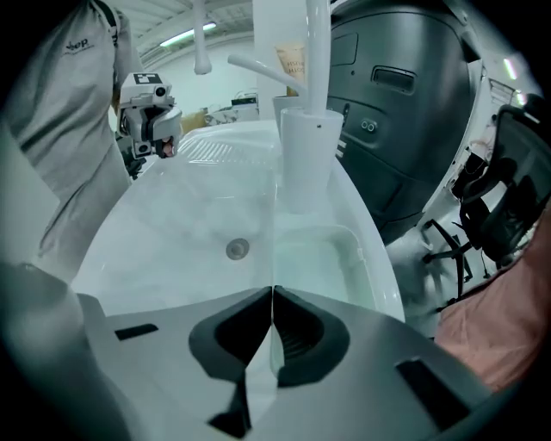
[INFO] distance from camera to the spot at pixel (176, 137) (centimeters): 15.3
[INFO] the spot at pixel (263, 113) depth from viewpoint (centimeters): 52.7
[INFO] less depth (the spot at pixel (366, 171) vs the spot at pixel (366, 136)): spot at pixel (366, 136)
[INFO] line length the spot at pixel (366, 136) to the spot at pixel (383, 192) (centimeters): 18.4
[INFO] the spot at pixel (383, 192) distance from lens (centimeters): 33.8
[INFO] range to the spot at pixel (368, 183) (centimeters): 37.4
